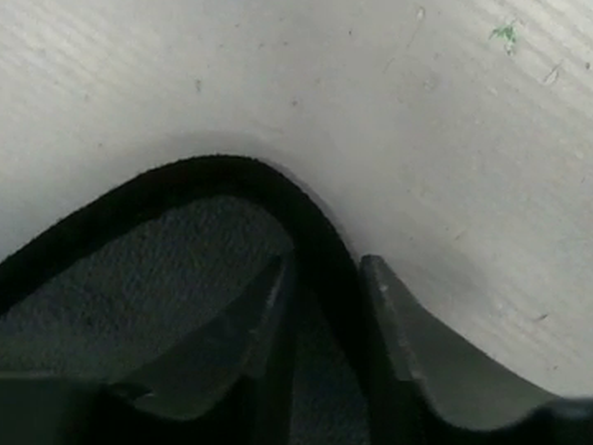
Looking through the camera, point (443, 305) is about 0.15 meters away.
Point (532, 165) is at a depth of 0.14 meters.
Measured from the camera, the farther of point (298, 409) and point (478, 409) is point (298, 409).
